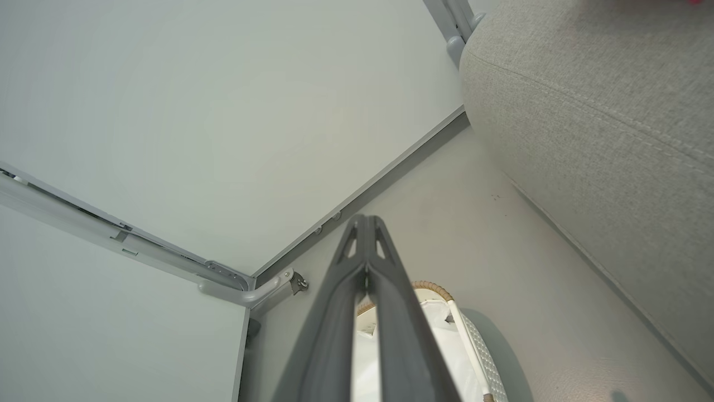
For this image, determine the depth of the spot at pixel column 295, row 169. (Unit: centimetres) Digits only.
74.9

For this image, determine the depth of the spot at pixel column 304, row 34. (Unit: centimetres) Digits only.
56.3

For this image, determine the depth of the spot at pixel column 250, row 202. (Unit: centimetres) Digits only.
79.2

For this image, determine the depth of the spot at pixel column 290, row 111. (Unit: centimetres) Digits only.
65.5

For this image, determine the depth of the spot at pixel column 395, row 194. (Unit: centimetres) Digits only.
81.2

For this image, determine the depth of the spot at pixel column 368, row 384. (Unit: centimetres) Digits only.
48.3

